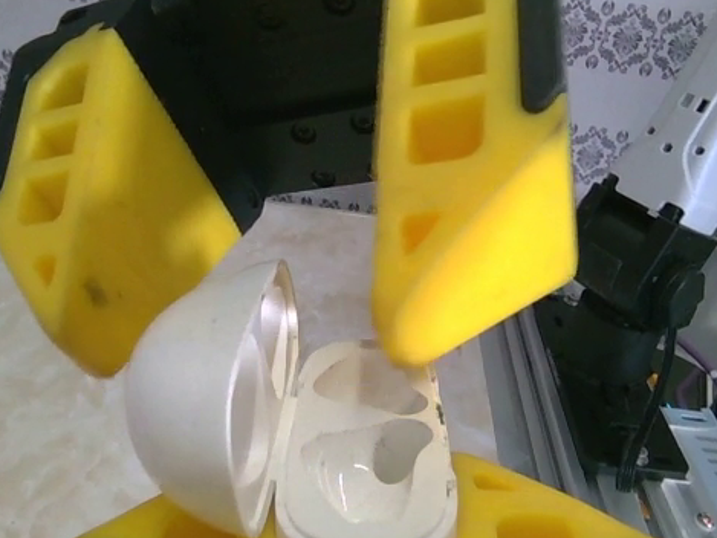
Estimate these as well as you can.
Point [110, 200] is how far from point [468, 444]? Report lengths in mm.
335mm
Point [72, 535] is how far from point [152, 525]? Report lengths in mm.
293mm
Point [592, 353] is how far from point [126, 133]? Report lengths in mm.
395mm
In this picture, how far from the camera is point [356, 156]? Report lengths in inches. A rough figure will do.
6in
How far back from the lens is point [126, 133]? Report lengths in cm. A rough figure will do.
11cm
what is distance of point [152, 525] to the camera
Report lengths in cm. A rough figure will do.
7cm
